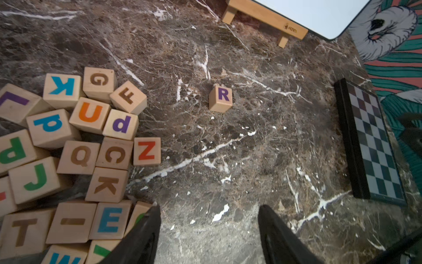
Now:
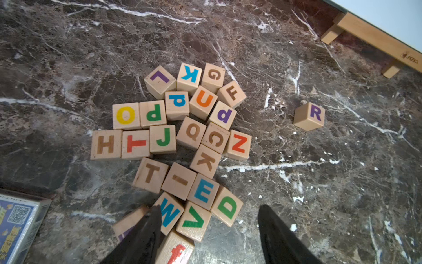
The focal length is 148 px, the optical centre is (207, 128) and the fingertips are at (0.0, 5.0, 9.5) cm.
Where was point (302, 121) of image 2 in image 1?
[214, 106]
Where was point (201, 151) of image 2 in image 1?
[98, 175]
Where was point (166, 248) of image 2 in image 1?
out of view
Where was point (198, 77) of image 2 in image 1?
[76, 87]
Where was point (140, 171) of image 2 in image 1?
[3, 236]
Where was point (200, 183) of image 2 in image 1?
[104, 213]
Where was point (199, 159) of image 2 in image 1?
[97, 186]
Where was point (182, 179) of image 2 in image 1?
[76, 219]
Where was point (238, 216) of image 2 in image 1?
[168, 222]
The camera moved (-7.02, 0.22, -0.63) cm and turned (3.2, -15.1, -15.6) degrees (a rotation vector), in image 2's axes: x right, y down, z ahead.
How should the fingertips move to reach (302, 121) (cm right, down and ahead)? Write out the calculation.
In image 1: (214, 106)
Lens distortion: small
Corrected for the turn = (214, 106) rotated by (-3.2, 15.1, 15.6) degrees = (259, 122)
Parallax in x = 259 - 302 = -43 px
Pixels from centre = 259 - 207 = 52 px
Depth = (focal length * move right - pixels from centre * move ahead) / parallax = (148 * (-7.02) - 52 * (-0.63)) / (-43) = (-1038.96 - (-32.76)) / (-43) = -1006.2 / (-43) = 23.4 cm
Right of the camera: about 15.1 cm
Down from the camera: about -0.9 cm
From the fingertips = (right, down, depth) - fingertips = (15.1, -0.9, 23.4) - (0.0, 5.0, 9.5) = (15.1, -5.9, 13.9) cm
Between the fingers? no
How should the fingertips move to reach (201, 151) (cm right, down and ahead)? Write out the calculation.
In image 1: (98, 175)
Lens distortion: small
Corrected for the turn = (98, 175) rotated by (-3.2, 15.1, 15.6) degrees = (140, 154)
Parallax in x = 140 - 201 = -61 px
Pixels from centre = 140 - 207 = -67 px
Depth = (focal length * move right - pixels from centre * move ahead) / parallax = (148 * (-7.02) - (-67) * (-0.63)) / (-61) = (-1038.96 - 42.21) / (-61) = -1081.17 / (-61) = 17.7 cm
Right of the camera: about -0.7 cm
Down from the camera: about 2.6 cm
From the fingertips = (right, down, depth) - fingertips = (-0.7, 2.6, 17.7) - (0.0, 5.0, 9.5) = (-0.7, -2.4, 8.2) cm
Between the fingers? no
